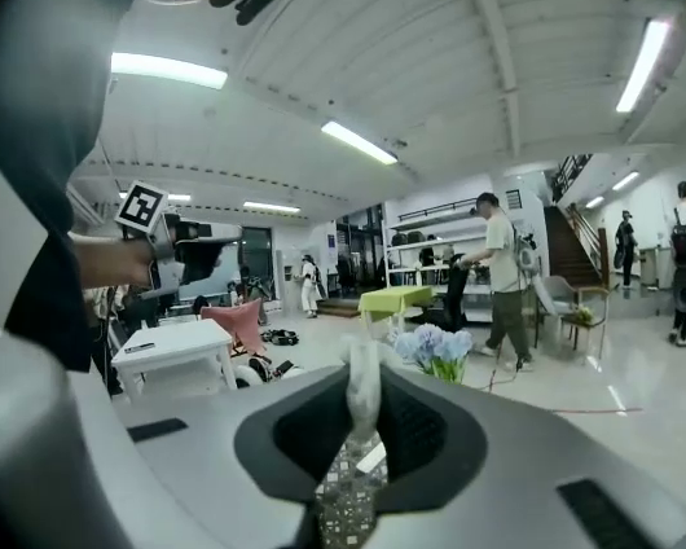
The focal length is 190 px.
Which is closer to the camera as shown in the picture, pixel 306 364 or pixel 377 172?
pixel 306 364

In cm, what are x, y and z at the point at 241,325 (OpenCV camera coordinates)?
(-103.1, 51.3, 186.2)

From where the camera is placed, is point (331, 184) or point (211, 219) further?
point (211, 219)

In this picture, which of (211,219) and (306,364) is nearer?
(306,364)

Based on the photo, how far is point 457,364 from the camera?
0.31 m

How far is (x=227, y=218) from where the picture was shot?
4.77 m

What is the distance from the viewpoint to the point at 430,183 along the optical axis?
11.086 feet

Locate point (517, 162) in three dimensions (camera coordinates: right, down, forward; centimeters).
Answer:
(270.1, -179.0, 211.6)

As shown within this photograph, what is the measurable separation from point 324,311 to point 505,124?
16.423 feet

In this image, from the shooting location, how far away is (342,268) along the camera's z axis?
5655mm

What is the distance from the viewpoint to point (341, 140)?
7.779 ft

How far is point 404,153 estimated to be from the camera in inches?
105.95

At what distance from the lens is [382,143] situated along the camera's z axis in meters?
2.44

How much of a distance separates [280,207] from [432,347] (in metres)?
4.28

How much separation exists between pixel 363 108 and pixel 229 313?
8.385ft

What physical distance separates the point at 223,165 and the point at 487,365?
14.152 ft

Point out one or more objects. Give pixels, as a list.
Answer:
- white tea bag (364, 394)

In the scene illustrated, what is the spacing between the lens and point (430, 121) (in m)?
1.63
